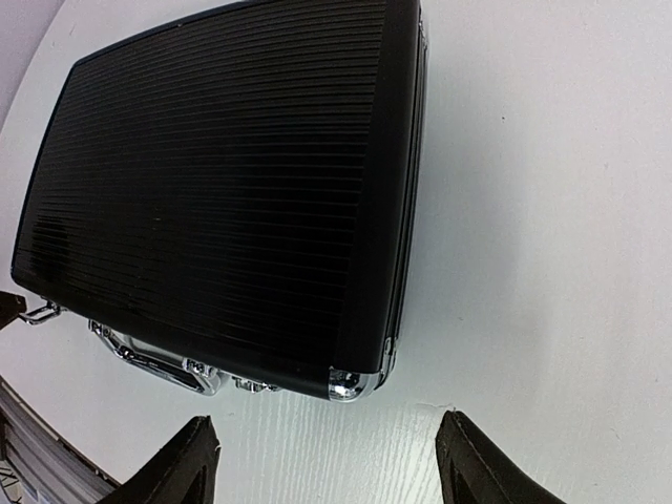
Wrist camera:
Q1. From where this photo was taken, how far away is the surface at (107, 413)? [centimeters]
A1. 24.0 cm

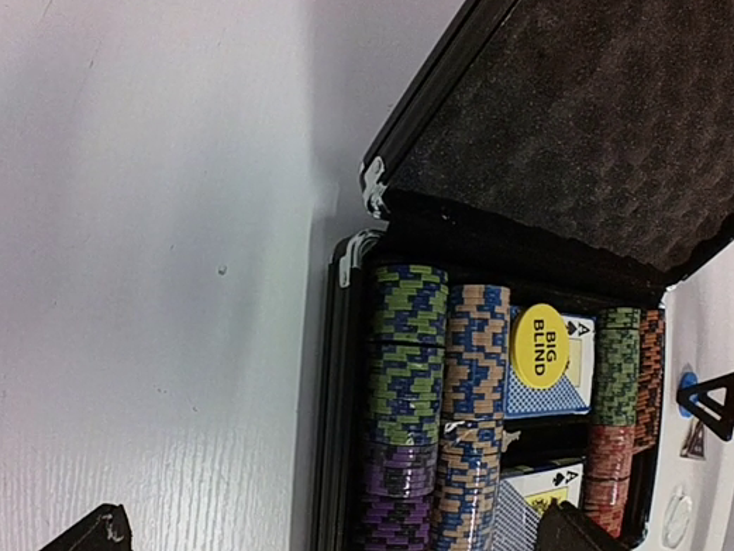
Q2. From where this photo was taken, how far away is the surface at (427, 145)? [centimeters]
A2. 20.2 cm

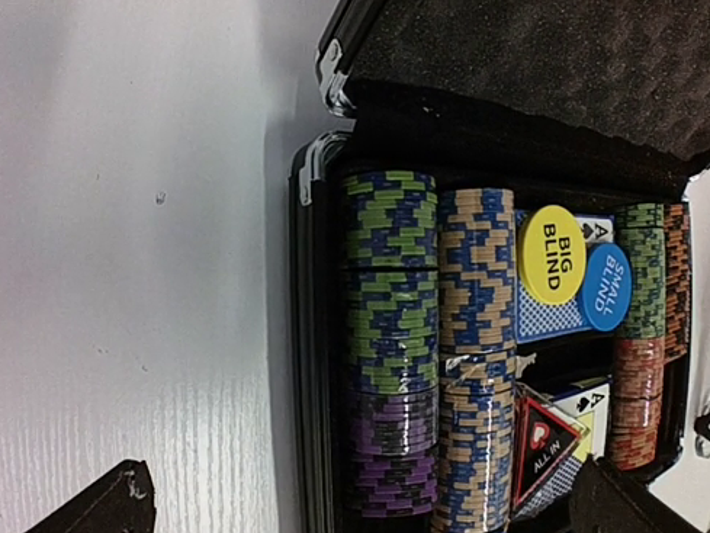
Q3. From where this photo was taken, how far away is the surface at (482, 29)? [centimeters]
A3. 16.6 cm

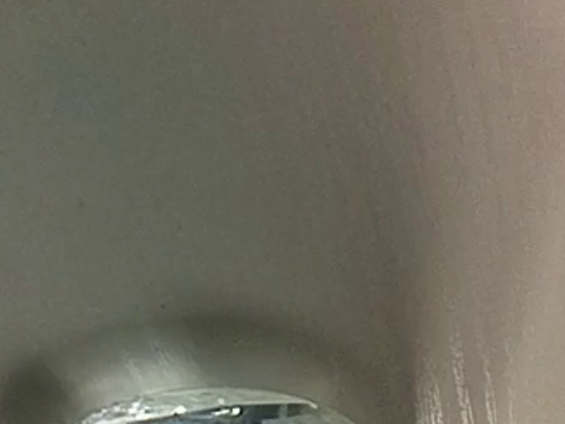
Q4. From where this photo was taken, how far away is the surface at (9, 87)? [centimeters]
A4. 5.6 cm

